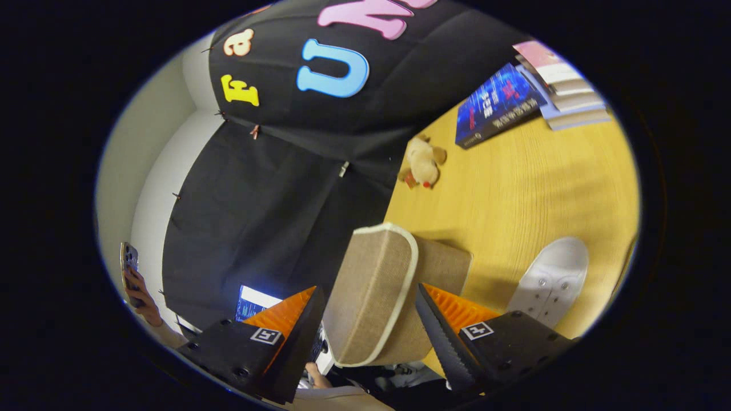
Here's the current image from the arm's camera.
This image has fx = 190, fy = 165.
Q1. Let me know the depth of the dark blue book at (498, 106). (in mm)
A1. 237

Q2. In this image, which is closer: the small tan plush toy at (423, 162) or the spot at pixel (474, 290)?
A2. spot at pixel (474, 290)

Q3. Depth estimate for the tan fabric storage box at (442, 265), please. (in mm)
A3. 262

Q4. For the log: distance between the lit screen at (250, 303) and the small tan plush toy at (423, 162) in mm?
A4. 1115

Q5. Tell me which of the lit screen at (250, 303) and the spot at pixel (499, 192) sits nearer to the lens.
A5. spot at pixel (499, 192)

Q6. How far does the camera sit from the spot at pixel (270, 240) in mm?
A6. 1016

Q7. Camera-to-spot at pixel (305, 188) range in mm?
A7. 1108

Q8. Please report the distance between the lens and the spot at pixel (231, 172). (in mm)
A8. 1046

